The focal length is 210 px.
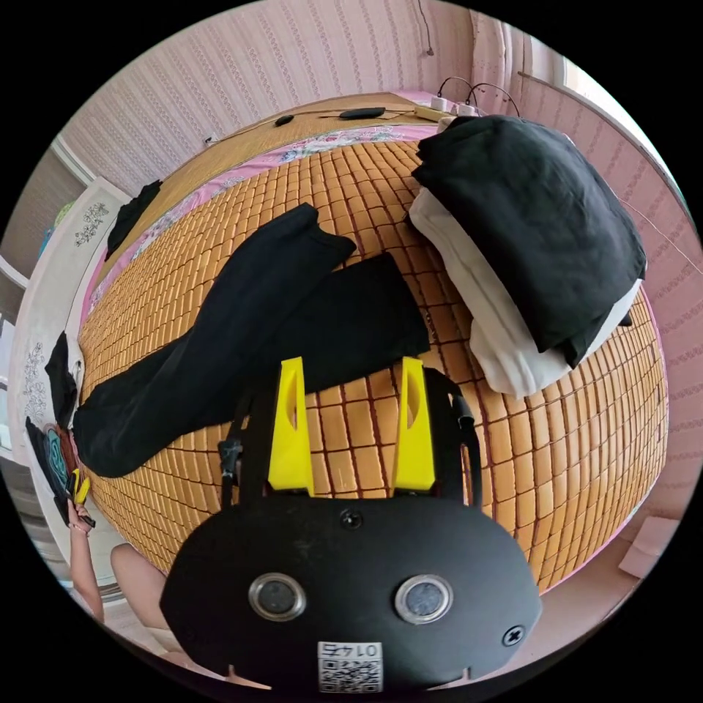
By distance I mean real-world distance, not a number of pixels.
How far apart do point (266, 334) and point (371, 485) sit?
15.6cm

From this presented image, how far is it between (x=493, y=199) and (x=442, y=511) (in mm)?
165

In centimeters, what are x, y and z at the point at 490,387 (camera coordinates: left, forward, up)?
(-10.6, 13.8, -2.2)

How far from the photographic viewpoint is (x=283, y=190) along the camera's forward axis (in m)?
0.247

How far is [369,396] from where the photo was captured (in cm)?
15.4

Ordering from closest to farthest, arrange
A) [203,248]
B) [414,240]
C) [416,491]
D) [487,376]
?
[416,491], [487,376], [414,240], [203,248]

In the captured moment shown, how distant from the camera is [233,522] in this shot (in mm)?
40

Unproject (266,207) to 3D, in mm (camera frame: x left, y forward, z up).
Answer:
(129, 240, 225)

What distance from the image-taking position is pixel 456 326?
15.8 cm

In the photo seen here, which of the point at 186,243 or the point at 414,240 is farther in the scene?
the point at 186,243

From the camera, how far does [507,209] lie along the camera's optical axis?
8.7cm

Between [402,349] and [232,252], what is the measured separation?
9.97 inches

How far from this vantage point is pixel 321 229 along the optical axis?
0.676ft

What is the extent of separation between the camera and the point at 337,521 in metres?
0.043

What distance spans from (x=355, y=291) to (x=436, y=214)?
0.097 meters

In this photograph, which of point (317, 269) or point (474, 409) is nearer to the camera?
point (474, 409)

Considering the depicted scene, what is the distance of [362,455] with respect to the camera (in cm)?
14.3

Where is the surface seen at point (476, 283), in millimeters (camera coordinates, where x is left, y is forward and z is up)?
(-89, 127, 55)

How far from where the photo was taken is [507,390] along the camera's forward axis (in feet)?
0.389

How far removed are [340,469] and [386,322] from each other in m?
0.120

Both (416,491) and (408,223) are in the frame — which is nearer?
(416,491)

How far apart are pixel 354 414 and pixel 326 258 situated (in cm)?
14.9

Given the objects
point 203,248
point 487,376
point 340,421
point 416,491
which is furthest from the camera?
point 203,248
